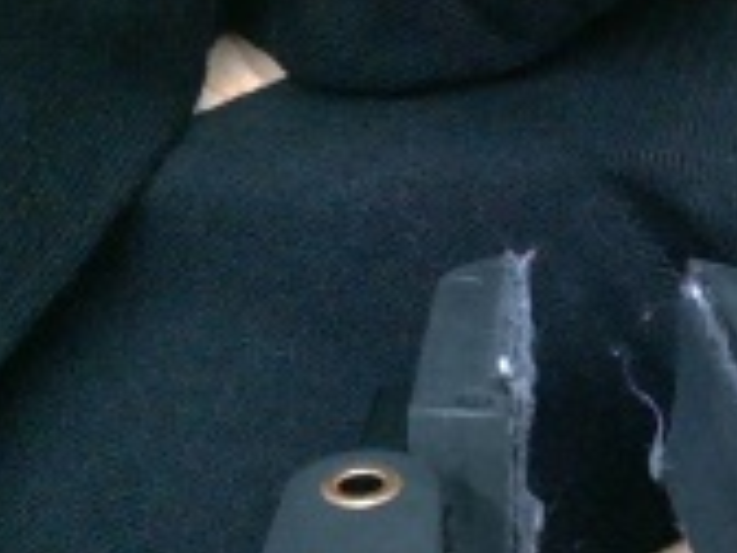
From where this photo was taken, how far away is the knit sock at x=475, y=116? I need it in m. 0.131 meters.
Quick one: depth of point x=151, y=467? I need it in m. 0.119 meters.
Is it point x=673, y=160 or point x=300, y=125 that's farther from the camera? Point x=300, y=125.
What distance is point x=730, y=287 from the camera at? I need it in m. 0.090 meters.
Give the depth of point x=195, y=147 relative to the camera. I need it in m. 0.144 meters.
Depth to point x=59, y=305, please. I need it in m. 0.135 meters.
